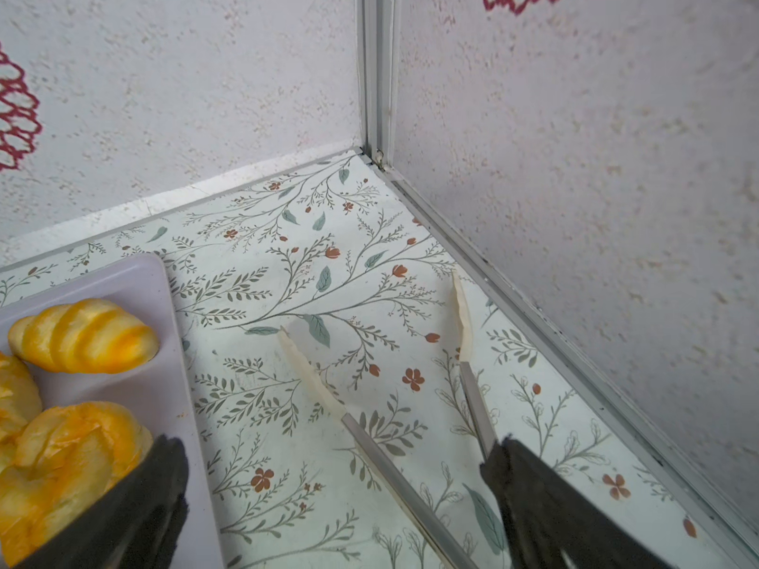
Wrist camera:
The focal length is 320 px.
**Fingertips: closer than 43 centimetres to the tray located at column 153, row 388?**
Yes

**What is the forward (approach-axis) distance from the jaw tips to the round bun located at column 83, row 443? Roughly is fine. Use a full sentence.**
Along the gripper's pointing direction, the round bun located at column 83, row 443 lies ahead of the fingertips by 7 centimetres.

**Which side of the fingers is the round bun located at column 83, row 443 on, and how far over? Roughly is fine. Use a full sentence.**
Centering the tool tip on the round bun located at column 83, row 443 calls for a sideways translation of 16 centimetres left.

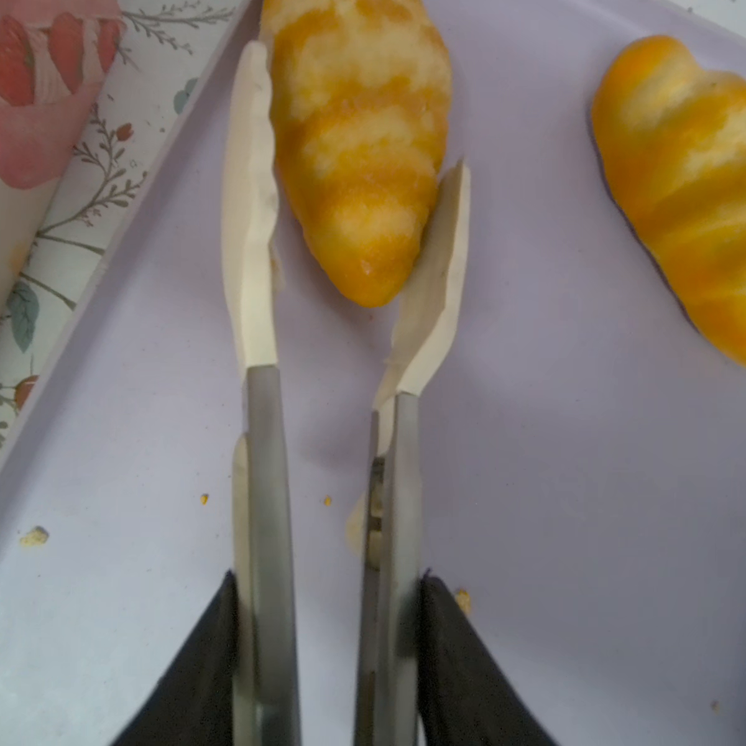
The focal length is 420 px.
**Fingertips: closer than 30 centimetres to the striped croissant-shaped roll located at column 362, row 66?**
Yes

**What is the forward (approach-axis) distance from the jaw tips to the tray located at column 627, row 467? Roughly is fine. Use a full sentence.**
Along the gripper's pointing direction, the tray located at column 627, row 467 lies ahead of the fingertips by 6 centimetres.

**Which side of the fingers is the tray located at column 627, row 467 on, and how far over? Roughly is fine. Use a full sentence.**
Centering the tool tip on the tray located at column 627, row 467 calls for a sideways translation of 11 centimetres right.

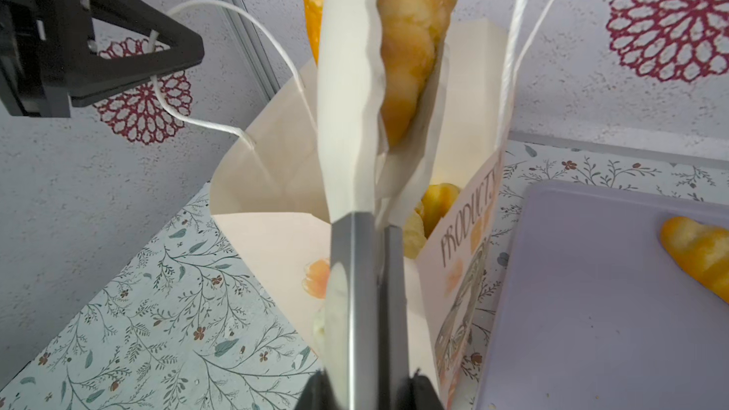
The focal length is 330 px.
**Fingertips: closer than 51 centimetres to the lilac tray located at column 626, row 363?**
Yes

